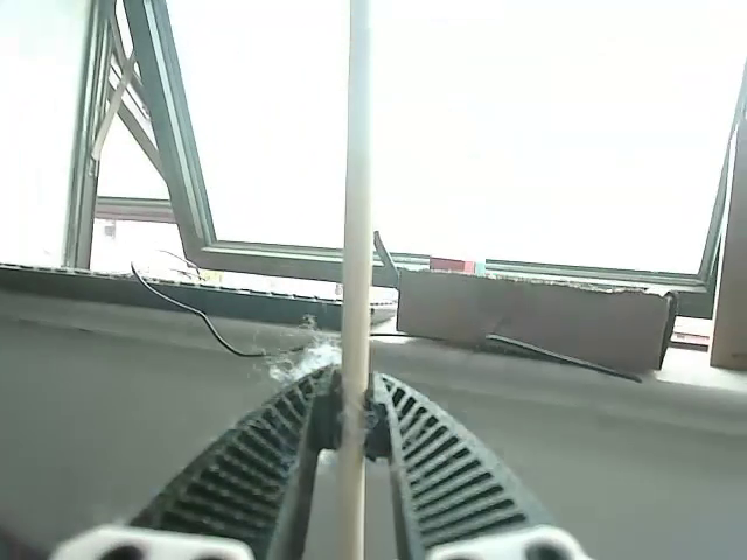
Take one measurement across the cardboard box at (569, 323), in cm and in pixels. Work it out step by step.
Real size ≈ 17.9 cm
Edge pixels: (398, 306), (670, 334)
Apparent size = √((670 − 398)² + (334 − 306)²) = 273 px
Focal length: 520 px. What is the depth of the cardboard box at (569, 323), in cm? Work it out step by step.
Depth = focal length × real size ÷ apparent size = 520 × 17.9 ÷ 273 = 34.1 cm
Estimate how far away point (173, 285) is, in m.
0.434
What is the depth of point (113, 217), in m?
1.144
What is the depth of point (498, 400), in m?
0.389
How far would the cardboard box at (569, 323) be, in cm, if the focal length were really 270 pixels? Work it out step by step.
Depth = focal length × real size ÷ apparent size = 270 × 17.9 ÷ 273 = 17.7 cm
